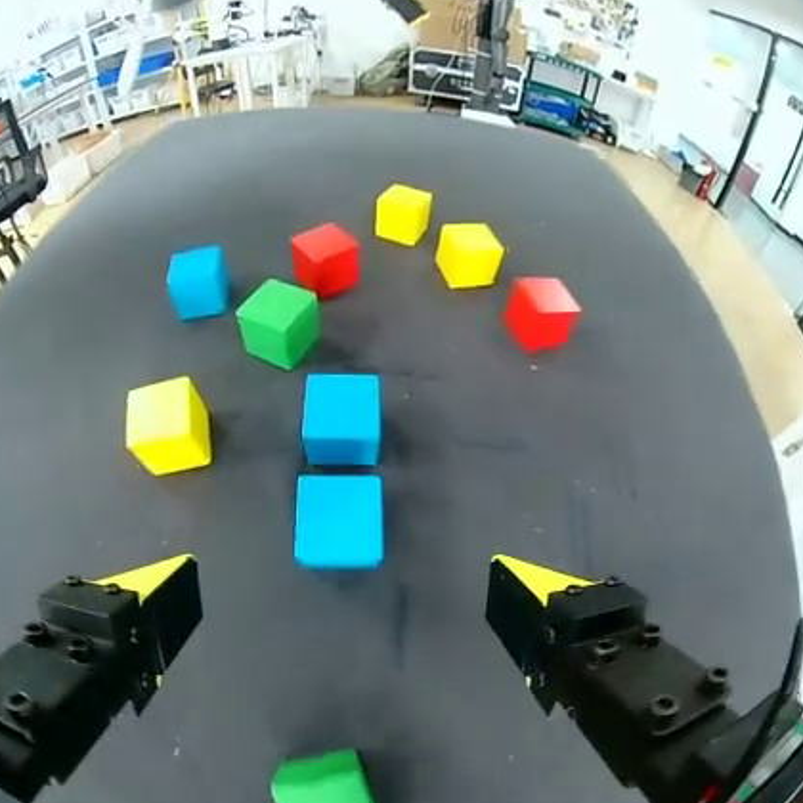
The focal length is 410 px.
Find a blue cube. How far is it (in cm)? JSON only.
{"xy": [339, 509], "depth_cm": 14.0}
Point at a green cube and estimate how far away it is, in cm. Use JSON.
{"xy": [280, 318], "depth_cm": 18.7}
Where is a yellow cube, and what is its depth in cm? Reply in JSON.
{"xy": [165, 413], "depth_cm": 15.7}
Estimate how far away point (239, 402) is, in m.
0.197
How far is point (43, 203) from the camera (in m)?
1.931
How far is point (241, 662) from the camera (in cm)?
13.5
